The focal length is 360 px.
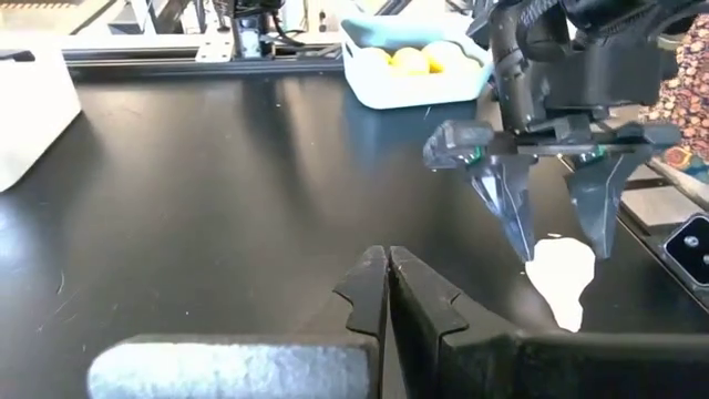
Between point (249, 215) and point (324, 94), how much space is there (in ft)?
0.800

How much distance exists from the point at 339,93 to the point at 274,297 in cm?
32.9

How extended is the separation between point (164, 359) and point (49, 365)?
0.887 feet

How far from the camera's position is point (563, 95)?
23.0 cm

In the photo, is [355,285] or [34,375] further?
[34,375]

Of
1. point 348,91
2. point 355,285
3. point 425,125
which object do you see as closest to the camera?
point 355,285

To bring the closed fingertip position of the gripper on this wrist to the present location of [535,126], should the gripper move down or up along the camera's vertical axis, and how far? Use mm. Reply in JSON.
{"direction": "up", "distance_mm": 72}

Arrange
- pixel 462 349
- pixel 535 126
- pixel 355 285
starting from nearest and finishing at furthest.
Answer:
pixel 462 349, pixel 355 285, pixel 535 126

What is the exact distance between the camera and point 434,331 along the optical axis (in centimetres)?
6.1

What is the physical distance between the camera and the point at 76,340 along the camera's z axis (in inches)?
9.28

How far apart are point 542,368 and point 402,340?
2.08 inches

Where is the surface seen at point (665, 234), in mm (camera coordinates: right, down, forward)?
(283, 29, 325)

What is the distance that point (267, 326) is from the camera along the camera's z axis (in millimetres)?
249

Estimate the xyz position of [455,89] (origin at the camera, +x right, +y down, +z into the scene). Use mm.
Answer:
(130, -149, 470)

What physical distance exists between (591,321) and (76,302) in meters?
0.375

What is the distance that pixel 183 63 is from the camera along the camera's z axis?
0.524 meters

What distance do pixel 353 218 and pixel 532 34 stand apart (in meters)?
0.200

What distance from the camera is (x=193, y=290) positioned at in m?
0.266

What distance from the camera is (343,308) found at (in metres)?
0.067

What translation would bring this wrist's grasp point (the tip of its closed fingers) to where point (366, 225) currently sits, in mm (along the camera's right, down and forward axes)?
(-2, 2, 214)

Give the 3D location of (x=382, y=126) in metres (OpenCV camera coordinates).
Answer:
(0.032, -0.094, 0.446)

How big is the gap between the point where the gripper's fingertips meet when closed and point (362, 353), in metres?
0.074

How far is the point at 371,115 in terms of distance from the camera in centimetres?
46.5

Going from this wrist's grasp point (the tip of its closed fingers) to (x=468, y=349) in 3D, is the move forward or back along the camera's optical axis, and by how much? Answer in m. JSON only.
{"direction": "back", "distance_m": 0.062}

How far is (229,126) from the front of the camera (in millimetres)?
432

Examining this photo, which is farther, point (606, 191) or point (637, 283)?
point (637, 283)

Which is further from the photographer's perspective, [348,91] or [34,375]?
[348,91]
